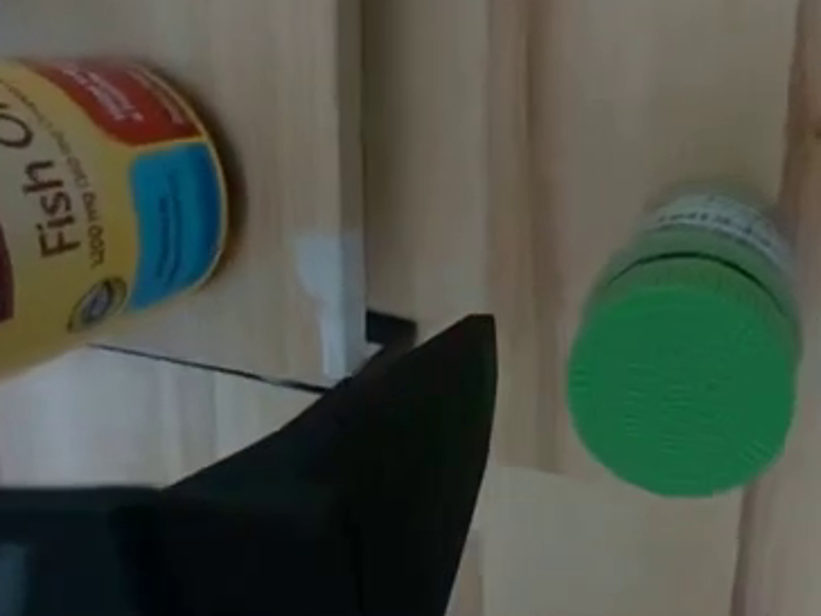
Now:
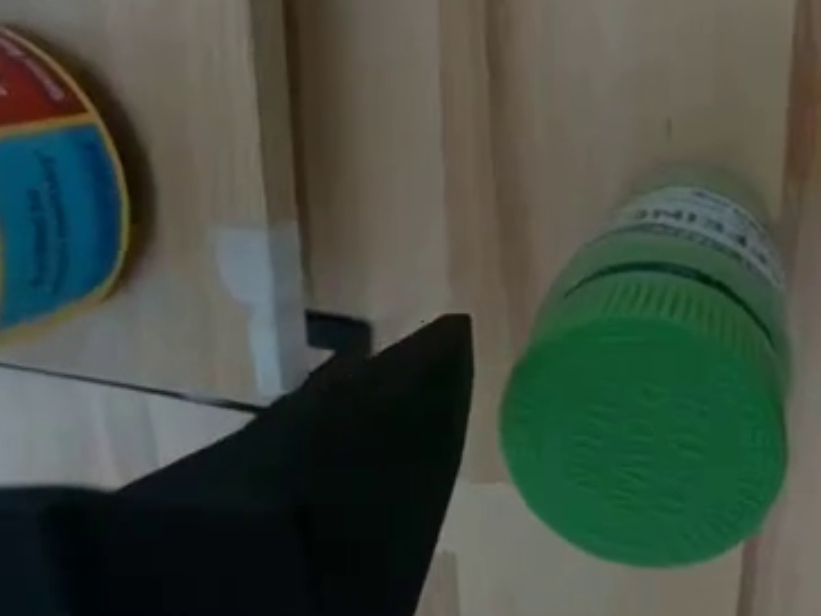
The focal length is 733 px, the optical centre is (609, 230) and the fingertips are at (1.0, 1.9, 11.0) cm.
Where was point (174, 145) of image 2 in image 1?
[265, 163]
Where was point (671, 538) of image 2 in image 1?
[702, 469]
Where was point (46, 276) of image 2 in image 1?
[165, 269]
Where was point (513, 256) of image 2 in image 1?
[542, 264]
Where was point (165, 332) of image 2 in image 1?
[247, 322]
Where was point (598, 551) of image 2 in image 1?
[642, 484]
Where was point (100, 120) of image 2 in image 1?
[210, 141]
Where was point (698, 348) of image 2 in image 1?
[724, 320]
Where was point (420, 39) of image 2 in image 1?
[469, 76]
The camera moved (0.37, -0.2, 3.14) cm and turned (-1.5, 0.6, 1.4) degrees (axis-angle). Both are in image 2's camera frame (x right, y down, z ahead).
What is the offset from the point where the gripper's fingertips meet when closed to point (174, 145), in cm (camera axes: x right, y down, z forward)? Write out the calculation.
In image 1: (265, 163)
Lens distortion: small
With the camera's turn undone = (265, 163) rotated by (1.5, -0.6, -1.4) degrees = (253, 152)
Shift in x = 253 − 174 = 79 px
Pixels from centre = 253 − 609 = -356 px
Depth = (focal length × move right − pixels from centre × move ahead) / shift = (733 × 0.37 − (-356) × 3.14) / 79 = (271.21 − (-1117.84)) / 79 = 1389.05 / 79 = 17.6 cm
Right of the camera ≈ -10.6 cm
Down from the camera ≈ -2.1 cm
Offset = (right, down, depth) − fingertips = (-10.6, -2.1, 17.6) − (1.0, 1.9, 11.0) = (-11.6, -4.0, 6.6) cm
Between the fingers? no
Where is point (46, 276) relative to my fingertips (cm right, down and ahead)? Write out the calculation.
In image 1: (165, 269)
Lens distortion: small
With the camera's turn undone = (165, 269) rotated by (1.5, -0.6, -1.4) degrees = (156, 261)
Shift in x = 156 − 46 = 110 px
Pixels from centre = 156 − 609 = -453 px
Depth = (focal length × move right − pixels from centre × move ahead) / shift = (733 × 0.37 − (-453) × 3.14) / 110 = (271.21 − (-1422.42)) / 110 = 1693.63 / 110 = 15.4 cm
Right of the camera ≈ -12.0 cm
Down from the camera ≈ 1.0 cm
Offset = (right, down, depth) − fingertips = (-12.0, 1.0, 15.4) − (1.0, 1.9, 11.0) = (-13.0, -0.9, 4.4) cm
Between the fingers? no
